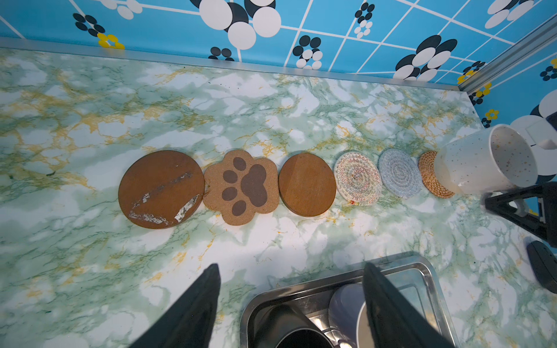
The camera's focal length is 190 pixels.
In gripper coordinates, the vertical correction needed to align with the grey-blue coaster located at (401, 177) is 12.6 centimetres down.
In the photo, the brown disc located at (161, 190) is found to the left of the gripper.
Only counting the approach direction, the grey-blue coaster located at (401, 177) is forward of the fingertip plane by 30.0 centimetres.
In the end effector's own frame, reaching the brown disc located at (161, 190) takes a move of 18.7 centimetres to the left, 7.6 centimetres down and 17.9 centimetres forward.
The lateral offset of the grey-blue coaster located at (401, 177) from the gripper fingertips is 24.4 centimetres to the right.
